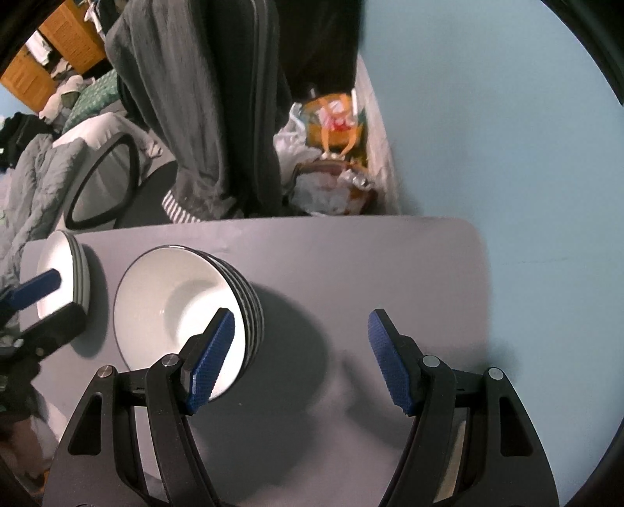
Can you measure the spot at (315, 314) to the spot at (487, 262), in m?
0.206 metres

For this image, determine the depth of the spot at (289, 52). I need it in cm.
65.9 centimetres

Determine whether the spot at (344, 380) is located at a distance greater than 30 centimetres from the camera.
nope

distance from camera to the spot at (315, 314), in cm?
22.8 centimetres

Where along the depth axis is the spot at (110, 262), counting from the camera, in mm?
260 millimetres

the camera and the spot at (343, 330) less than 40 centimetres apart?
yep

